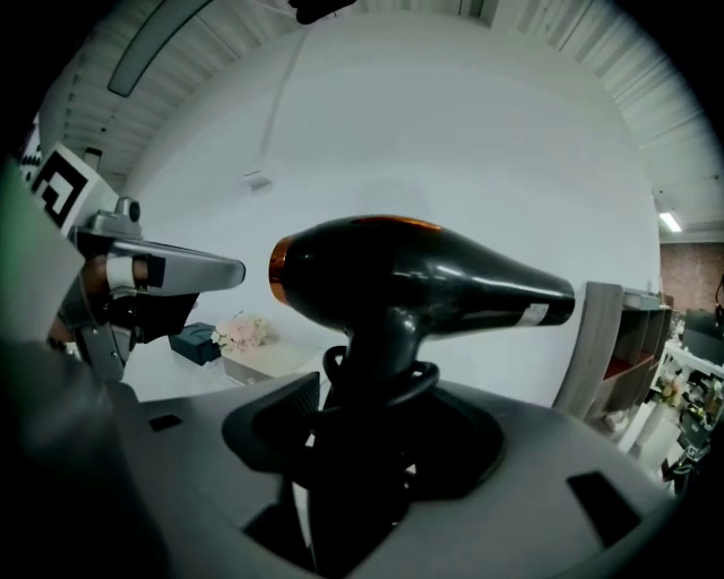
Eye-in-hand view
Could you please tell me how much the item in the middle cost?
Sorry, the photo doesn't show its price.
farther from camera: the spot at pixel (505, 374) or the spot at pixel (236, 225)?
the spot at pixel (236, 225)
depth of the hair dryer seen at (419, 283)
about 8.7 centimetres
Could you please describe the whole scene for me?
A black hair dryer with copper-coloured accents is held upright in the centre, with its cord looped around the handle. Behind it is a large pale wall, with pale flowers and a dark box on the left and a shelving unit on the right. At the left edge there is a grey device with a black-and-white square marker.
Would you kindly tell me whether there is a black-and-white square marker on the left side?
Yes, there is.
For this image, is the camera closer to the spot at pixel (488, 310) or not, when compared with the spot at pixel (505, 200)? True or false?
true
